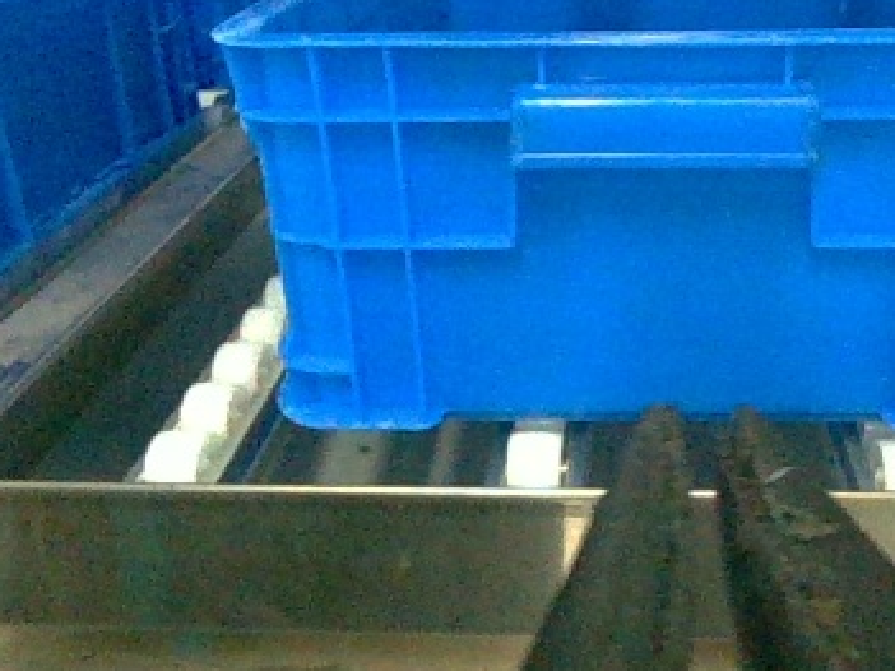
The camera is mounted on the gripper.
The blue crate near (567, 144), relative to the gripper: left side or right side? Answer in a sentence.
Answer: Aligning the TCP with the blue crate near (567, 144) requires a shift to the left.
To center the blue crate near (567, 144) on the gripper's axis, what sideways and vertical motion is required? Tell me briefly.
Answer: Move the gripper 2.1cm to the left and 8.2cm down.
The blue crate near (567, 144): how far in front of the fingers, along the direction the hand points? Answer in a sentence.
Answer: To be level with the blue crate near (567, 144), the gripper must still advance 23.6cm.
